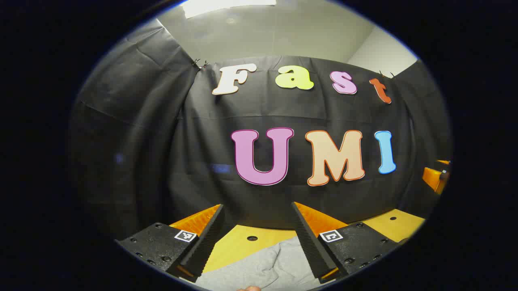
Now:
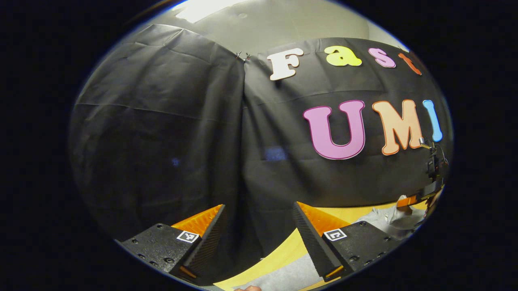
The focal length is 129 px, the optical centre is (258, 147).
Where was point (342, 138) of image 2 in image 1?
[264, 165]
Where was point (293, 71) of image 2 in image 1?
[236, 88]
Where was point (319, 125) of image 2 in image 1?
[244, 148]
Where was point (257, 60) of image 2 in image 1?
[210, 70]
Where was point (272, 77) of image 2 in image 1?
[214, 91]
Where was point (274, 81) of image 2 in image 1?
[215, 95]
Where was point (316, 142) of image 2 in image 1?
[239, 165]
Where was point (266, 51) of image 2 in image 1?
[223, 62]
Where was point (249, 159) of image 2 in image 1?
[175, 171]
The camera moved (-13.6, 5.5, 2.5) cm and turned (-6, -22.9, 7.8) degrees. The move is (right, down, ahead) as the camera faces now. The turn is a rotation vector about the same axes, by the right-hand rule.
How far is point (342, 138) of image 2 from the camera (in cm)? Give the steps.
Same point in image 1: (264, 165)
Lens distortion: too large to triangulate
Depth by eye: about 56.2 cm
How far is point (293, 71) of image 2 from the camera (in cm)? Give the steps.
Same point in image 1: (236, 88)
Lens distortion: too large to triangulate
Depth by eye: about 71.5 cm
